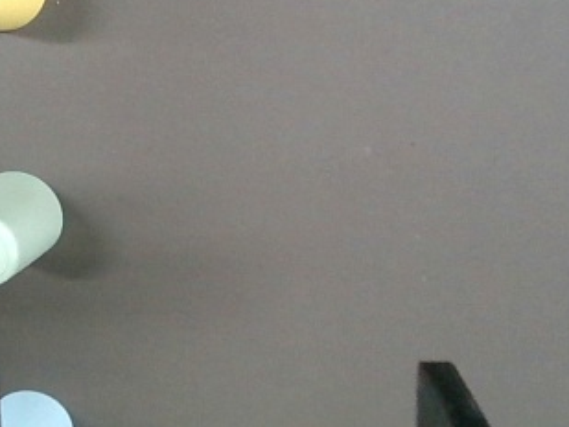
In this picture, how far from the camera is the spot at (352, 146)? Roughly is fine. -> Roughly 58 centimeters.
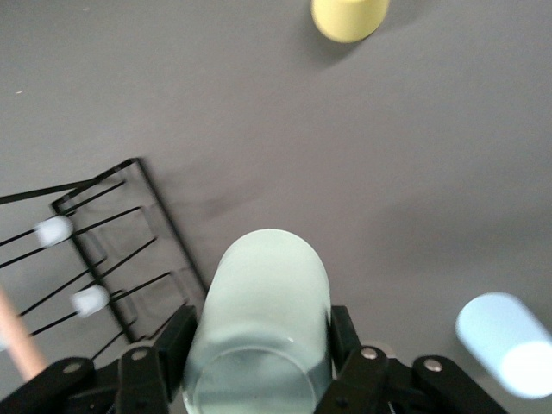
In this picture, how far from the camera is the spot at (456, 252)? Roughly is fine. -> Roughly 38 centimeters.
